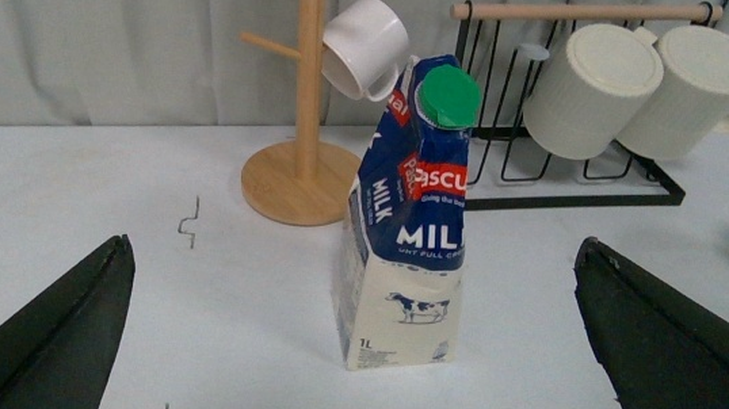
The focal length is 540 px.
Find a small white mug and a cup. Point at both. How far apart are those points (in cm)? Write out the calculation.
Small white mug: pixel (689, 104), depth ~ 43.7 cm
Cup: pixel (366, 41), depth ~ 46.5 cm
Gap across the image ~ 26.6 cm
Depth gap = 46.5 - 43.7 = 2.8 cm
Total distance = sqrt(gap across the image**2 + depth gap**2) = sqrt(26.6**2 + 2.8**2) = 26.7 cm
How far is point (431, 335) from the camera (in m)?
0.349
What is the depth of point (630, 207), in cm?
52.5
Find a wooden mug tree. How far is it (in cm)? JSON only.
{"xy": [297, 180], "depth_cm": 52.8}
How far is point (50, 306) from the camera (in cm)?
7.8
